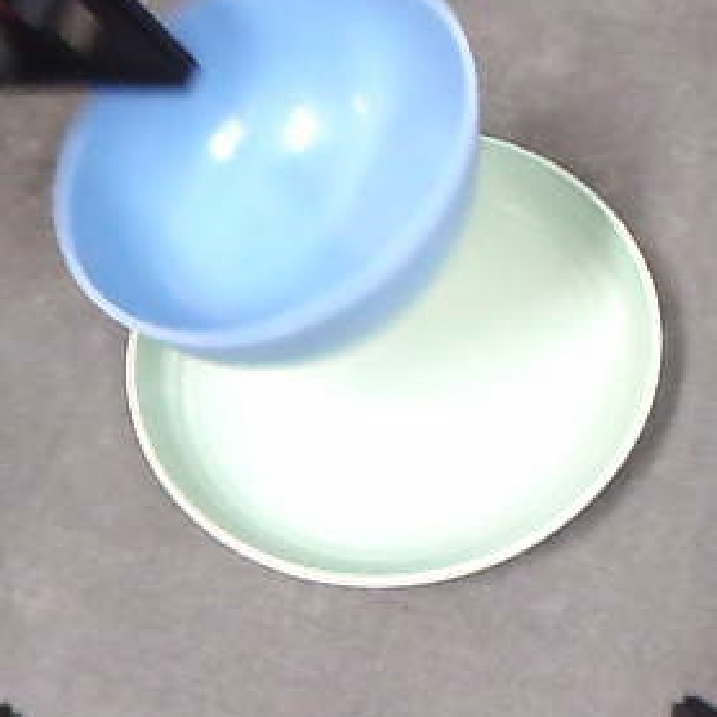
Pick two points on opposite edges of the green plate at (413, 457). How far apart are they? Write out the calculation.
Actual size ≈ 18.9 cm
Opposite edges: (195, 518), (645, 266)
Size in the image = √((645 - 195)² + (518 - 266)²) = 516 px
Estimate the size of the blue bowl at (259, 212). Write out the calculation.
Actual size ≈ 14.3 cm
Opposite edges: (129, 327), (443, 3)
Size in the image = √((443 - 129)² + (327 - 3)²) = 451 px
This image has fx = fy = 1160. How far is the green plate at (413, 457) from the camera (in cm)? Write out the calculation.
Distance = focal length · actual size / size in the image = 1160 · 18.9 / 516 = 42.5 cm
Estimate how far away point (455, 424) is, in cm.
43.8
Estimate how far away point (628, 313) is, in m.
0.436
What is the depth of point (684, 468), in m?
0.424
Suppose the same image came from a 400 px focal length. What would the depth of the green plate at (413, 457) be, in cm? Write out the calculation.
Distance = focal length · actual size / size in the image = 400 · 18.9 / 516 = 14.7 cm
